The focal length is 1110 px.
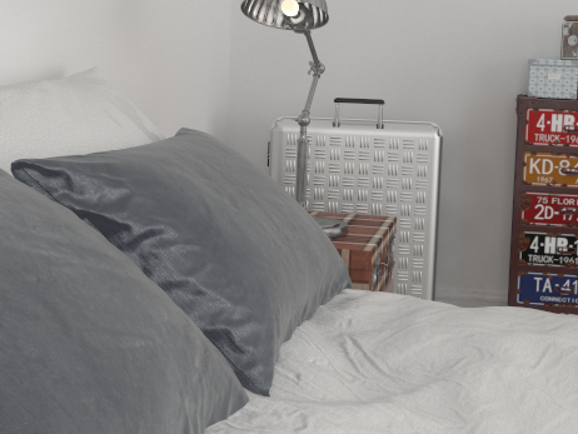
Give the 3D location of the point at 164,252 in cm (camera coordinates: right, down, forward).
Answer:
(-18, 5, 165)

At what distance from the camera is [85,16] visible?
8.91ft

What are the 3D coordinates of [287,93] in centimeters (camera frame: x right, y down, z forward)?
(-1, -46, 412)

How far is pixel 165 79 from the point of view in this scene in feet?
11.1

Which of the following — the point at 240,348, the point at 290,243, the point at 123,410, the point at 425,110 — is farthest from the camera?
the point at 425,110

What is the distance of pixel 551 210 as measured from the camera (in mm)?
3708

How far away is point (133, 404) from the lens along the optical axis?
1.12 metres

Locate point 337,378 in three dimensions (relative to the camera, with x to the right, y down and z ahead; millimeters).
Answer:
(76, 249, 1743)

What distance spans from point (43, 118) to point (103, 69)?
1.05 metres

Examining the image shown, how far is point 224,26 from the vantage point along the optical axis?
4.04 metres

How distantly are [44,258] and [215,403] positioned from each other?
31 centimetres

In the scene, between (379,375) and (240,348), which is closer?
(240,348)

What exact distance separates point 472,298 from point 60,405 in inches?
126

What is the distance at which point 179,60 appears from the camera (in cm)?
351

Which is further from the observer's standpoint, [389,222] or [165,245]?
[389,222]

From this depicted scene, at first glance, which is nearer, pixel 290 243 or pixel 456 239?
pixel 290 243

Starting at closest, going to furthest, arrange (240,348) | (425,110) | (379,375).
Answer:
(240,348) → (379,375) → (425,110)

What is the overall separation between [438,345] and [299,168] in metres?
1.25

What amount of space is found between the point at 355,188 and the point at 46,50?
1544 millimetres

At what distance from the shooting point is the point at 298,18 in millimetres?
2879

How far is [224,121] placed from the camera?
4.13 meters

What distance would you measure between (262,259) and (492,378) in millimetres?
402

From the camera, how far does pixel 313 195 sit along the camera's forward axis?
3.82 meters
